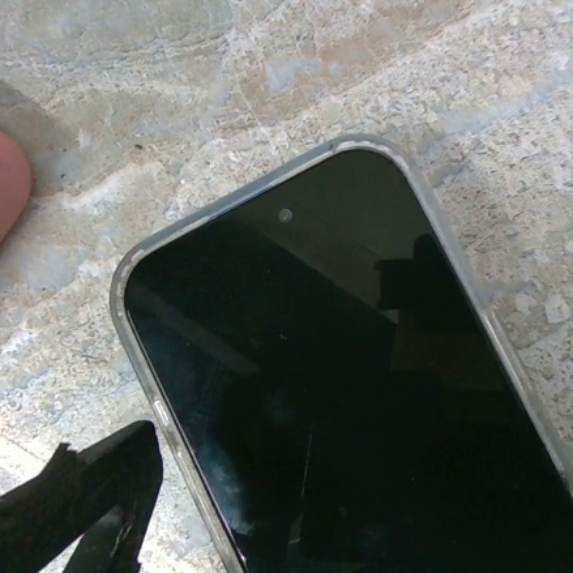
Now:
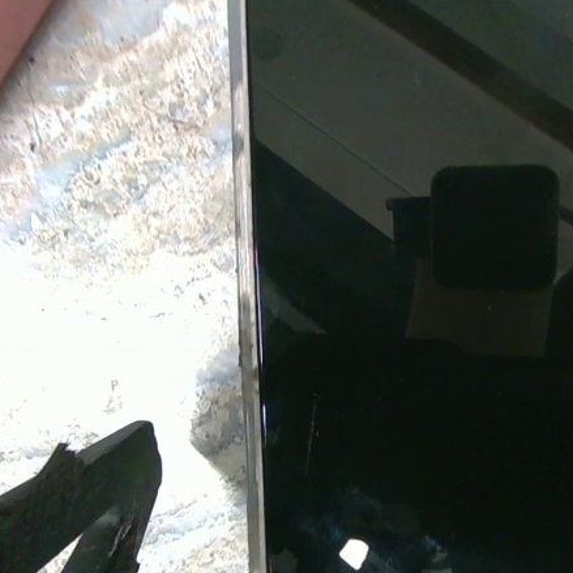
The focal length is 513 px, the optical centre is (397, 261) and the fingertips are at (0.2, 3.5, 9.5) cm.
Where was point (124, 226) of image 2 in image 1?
[41, 446]
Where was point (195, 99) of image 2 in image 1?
[103, 338]
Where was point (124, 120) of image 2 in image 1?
[44, 356]
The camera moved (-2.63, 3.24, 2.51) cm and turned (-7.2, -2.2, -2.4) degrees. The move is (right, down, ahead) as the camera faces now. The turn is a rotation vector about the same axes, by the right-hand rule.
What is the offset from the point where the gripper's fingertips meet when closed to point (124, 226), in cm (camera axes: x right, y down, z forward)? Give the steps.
Match in image 1: (41, 446)
Lens distortion: small
Without the rotation = (41, 446) rotated by (7.2, 2.2, 2.4) degrees = (75, 359)
Disparity in y = 359 - 226 = 133 px
Pixels from centre = 359 - 261 = 98 px
Depth = (focal length × move down - pixels from centre × move ahead) / disparity = (513 × 3.24 - 98 × 2.51) / 133 = (1662.12 - 245.98) / 133 = 1416.14 / 133 = 10.6 cm
Right of the camera = (x - centre x) × depth / focal length = (124 - 397) × 10.6 / 513 = -5.6 cm
Down from the camera = (y - centre y) × depth / focal length = (226 - 261) × 10.6 / 513 = -0.7 cm
Offset = (right, down, depth) - fingertips = (-5.6, -0.7, 10.6) - (0.2, 3.5, 9.5) = (-5.8, -4.2, 1.1) cm
Would closing now pinch that exact spot? no
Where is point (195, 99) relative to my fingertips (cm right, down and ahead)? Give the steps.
Match in image 1: (103, 338)
Lens distortion: small
Without the rotation = (103, 338) rotated by (7.2, 2.2, 2.4) degrees = (130, 261)
Disparity in y = 261 - 99 = 162 px
Pixels from centre = 261 - 261 = 0 px
Depth = (focal length × move down - pixels from centre × move ahead) / disparity = (513 × 3.24 - 0 × 2.51) / 162 = (1662.12 - 0) / 162 = 1662.12 / 162 = 10.3 cm
Right of the camera = (x - centre x) × depth / focal length = (195 - 397) × 10.3 / 513 = -4.1 cm
Down from the camera = (y - centre y) × depth / focal length = (99 - 261) × 10.3 / 513 = -3.3 cm
Offset = (right, down, depth) - fingertips = (-4.1, -3.3, 10.3) - (0.2, 3.5, 9.5) = (-4.3, -6.8, 0.8) cm
Would closing now pinch that exact spot? no
